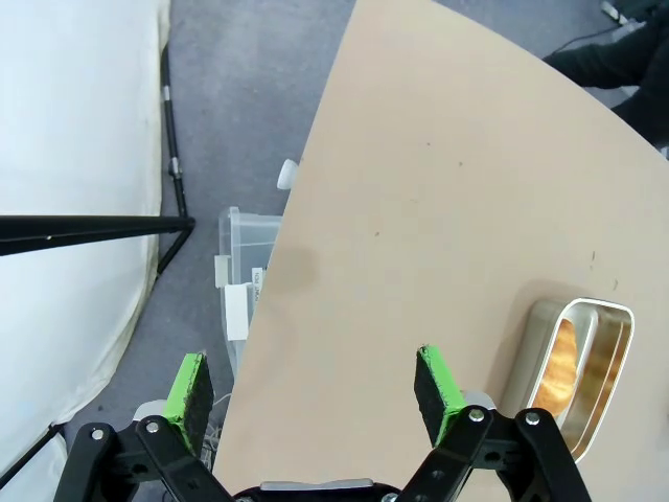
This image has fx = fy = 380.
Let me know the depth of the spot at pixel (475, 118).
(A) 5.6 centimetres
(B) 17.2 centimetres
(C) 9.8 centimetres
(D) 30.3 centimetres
D

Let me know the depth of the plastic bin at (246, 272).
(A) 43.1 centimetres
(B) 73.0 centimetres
B

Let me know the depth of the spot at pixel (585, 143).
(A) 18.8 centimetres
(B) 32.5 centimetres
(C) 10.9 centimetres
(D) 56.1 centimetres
B

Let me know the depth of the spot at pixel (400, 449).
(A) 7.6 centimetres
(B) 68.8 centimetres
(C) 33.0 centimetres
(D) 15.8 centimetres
C

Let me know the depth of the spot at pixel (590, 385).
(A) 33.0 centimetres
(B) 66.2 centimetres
A

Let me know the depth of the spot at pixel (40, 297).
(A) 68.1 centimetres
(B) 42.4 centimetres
A

